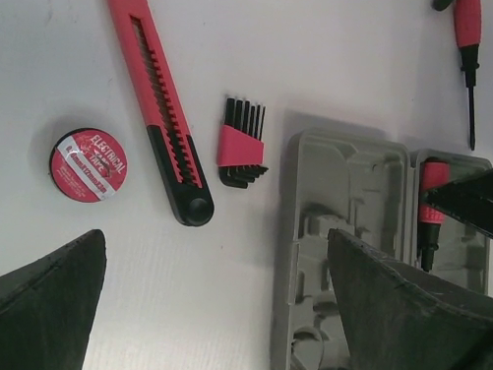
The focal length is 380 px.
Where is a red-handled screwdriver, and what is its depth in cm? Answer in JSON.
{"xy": [436, 171], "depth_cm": 32.8}
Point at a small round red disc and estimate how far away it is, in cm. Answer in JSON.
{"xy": [88, 159], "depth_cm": 21.7}
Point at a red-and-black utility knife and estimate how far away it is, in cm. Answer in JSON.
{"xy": [154, 84], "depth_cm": 23.5}
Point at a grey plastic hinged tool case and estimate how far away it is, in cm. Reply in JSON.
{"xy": [354, 184], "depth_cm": 31.5}
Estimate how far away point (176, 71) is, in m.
0.252
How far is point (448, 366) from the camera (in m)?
0.071
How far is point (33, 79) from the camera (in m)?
0.213
